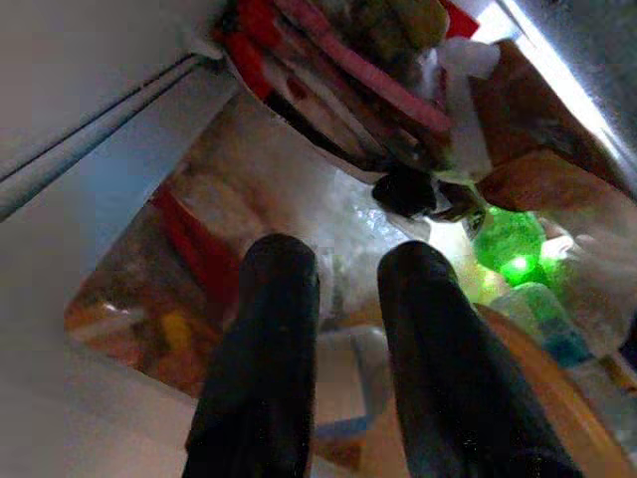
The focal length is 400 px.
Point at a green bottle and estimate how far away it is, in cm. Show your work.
Location: (508, 238)
Edges: (474, 247), (540, 245)
Size in pixels = √((540 − 474)² + (247 − 245)²) = 66 px
True size ≈ 6.3 cm
Depth = focal length × true size ÷ size in pixels = 400 × 6.3 ÷ 66 = 38.2 cm
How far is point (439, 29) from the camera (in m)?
0.302
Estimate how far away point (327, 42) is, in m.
0.260
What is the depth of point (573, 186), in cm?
29.8
